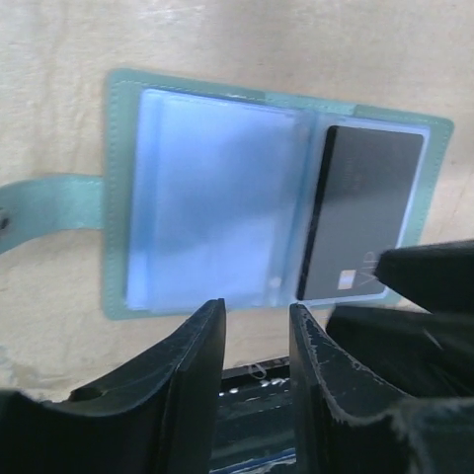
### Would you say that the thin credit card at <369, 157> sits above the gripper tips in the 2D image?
Yes.

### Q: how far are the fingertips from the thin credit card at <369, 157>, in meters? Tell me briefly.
It measures 0.097 m.

